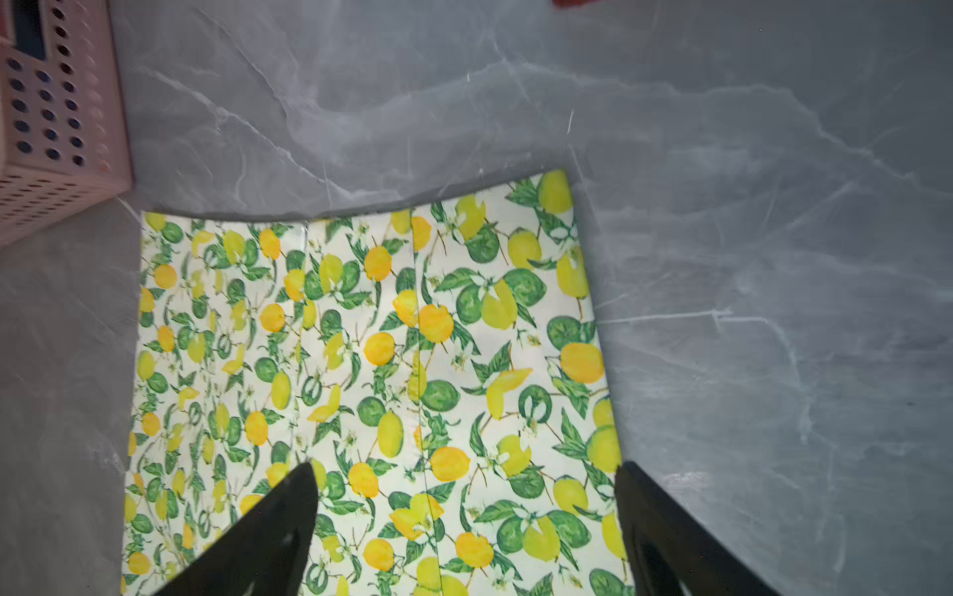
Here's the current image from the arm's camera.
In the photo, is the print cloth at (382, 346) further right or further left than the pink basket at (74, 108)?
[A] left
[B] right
[B] right
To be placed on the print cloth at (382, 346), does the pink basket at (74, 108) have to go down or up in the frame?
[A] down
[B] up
[A] down
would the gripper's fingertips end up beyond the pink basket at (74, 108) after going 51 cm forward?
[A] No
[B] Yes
[B] Yes
